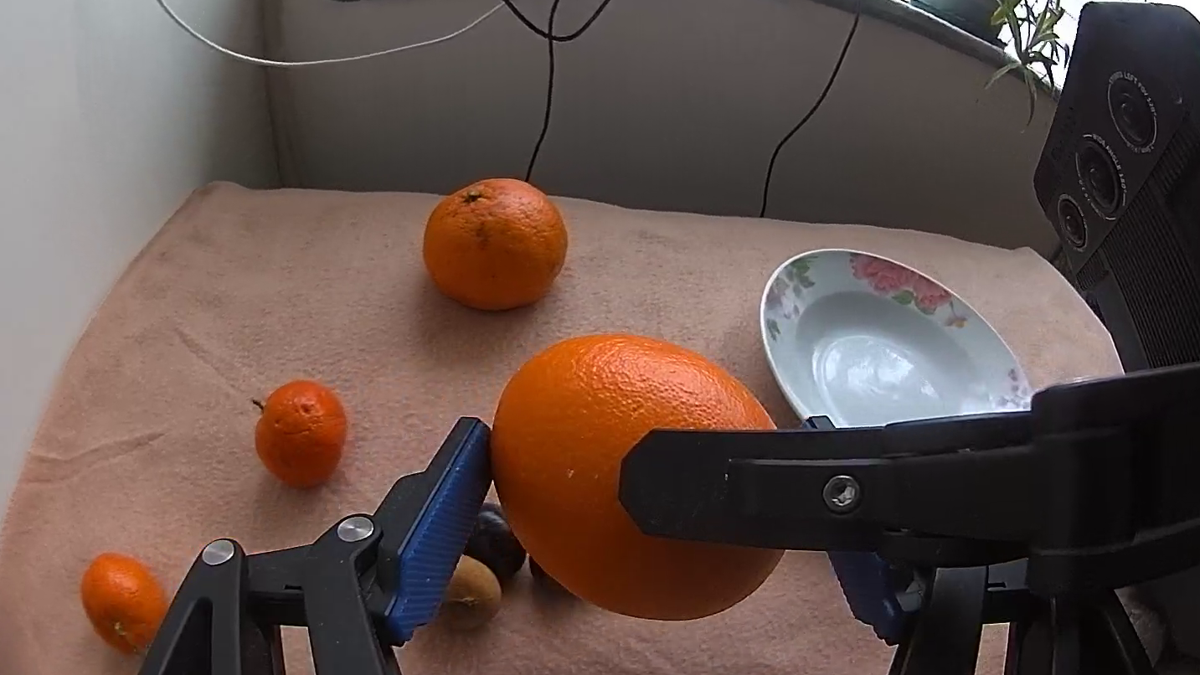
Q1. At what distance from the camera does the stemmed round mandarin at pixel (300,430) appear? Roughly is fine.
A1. 0.15 meters

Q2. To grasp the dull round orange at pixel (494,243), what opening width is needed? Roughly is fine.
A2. 0.07 meters

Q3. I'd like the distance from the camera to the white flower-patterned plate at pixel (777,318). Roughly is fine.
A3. 0.25 meters

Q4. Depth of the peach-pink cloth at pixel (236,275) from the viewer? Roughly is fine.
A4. 0.23 meters

